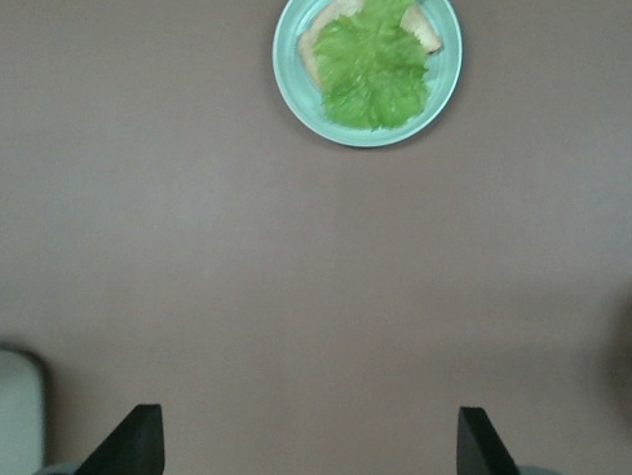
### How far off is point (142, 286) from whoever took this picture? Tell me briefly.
It's roughly 57.7 cm from the lens.

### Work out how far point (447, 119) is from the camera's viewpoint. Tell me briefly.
Its depth is about 54.2 cm.

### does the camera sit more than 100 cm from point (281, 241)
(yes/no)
no

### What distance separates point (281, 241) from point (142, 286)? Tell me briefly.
About 16.7 cm, straight-line.

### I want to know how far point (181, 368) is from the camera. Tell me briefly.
The depth is 57.3 cm.

